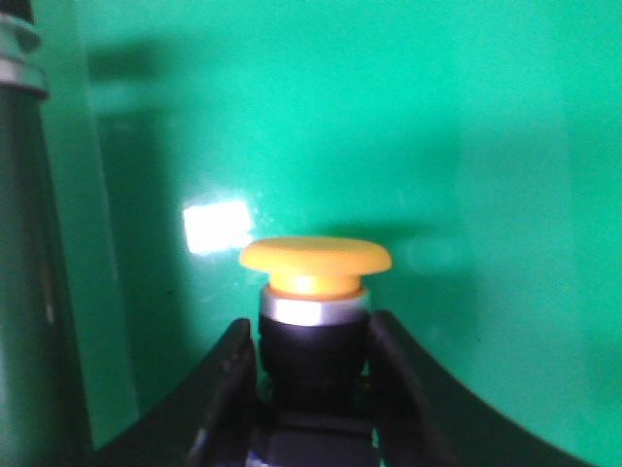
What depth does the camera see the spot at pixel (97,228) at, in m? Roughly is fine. 0.16 m
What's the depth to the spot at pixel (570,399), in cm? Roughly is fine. 17 cm
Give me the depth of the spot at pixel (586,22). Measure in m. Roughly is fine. 0.17 m
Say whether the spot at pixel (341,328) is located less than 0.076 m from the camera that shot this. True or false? false
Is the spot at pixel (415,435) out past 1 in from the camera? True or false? true
